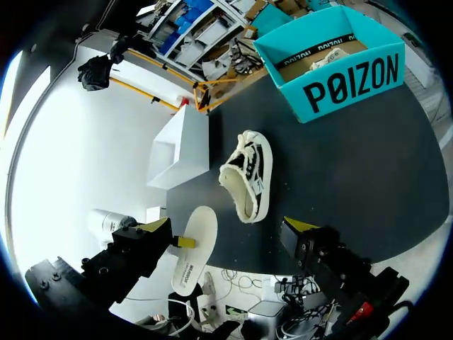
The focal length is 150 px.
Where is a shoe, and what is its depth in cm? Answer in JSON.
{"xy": [248, 180], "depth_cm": 33.6}
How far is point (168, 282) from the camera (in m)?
1.330
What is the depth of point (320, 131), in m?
0.323
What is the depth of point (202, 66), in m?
2.099
